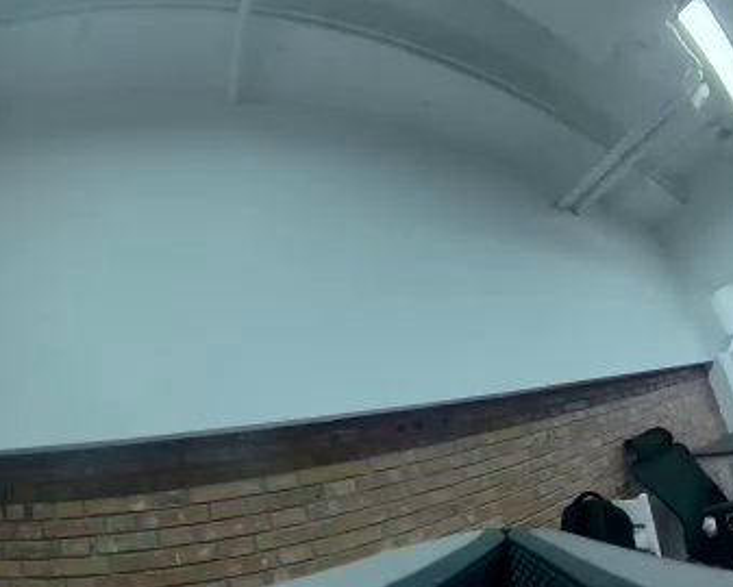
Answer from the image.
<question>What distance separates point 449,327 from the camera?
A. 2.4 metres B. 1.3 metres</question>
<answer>B</answer>
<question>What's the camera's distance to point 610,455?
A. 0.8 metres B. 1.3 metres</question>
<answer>B</answer>
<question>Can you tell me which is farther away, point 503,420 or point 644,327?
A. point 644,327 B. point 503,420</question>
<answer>A</answer>
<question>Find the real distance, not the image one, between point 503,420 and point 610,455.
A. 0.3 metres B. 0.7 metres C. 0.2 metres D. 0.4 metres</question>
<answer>B</answer>
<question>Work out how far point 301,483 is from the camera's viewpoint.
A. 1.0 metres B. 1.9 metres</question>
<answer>A</answer>
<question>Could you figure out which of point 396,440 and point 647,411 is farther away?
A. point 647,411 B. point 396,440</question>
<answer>A</answer>
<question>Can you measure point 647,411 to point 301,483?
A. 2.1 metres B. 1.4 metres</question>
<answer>A</answer>
